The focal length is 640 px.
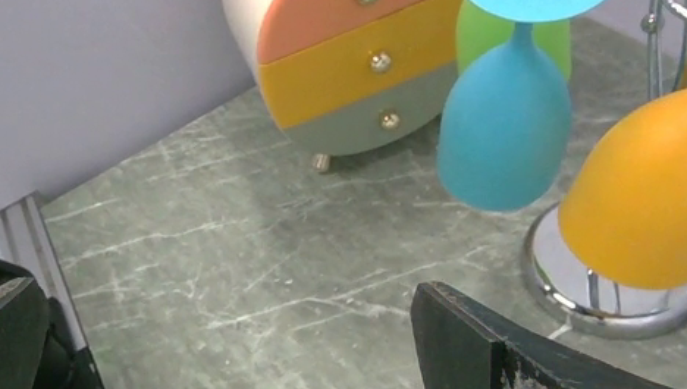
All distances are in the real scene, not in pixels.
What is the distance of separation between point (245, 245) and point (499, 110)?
366mm

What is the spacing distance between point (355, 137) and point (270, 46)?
0.154 m

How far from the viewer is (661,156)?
0.334 metres

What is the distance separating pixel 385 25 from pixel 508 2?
298 mm

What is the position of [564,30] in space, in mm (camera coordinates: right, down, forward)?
(151, -114, 471)

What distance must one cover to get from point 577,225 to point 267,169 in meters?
0.436

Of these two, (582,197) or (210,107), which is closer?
(582,197)

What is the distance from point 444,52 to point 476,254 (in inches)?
7.98

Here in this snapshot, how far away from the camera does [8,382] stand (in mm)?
116

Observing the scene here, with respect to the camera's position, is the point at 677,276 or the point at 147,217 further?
the point at 147,217

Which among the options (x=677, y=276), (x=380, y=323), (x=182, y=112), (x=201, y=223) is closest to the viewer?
(x=677, y=276)

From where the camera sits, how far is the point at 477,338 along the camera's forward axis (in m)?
0.108

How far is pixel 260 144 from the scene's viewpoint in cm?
78.6

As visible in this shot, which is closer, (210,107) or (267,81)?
(267,81)

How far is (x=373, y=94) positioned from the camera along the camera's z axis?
65.9 centimetres

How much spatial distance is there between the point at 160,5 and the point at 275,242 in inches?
12.73

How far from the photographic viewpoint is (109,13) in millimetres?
720

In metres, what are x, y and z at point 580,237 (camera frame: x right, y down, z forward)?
(0.132, 0.024, 0.381)

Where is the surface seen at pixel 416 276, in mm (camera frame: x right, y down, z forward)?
(67, 79, 621)

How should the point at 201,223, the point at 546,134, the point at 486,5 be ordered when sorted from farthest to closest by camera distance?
the point at 201,223
the point at 546,134
the point at 486,5

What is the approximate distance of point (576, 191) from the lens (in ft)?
1.277

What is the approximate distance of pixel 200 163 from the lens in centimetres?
78.1

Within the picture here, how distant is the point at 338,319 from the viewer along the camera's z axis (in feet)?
1.975
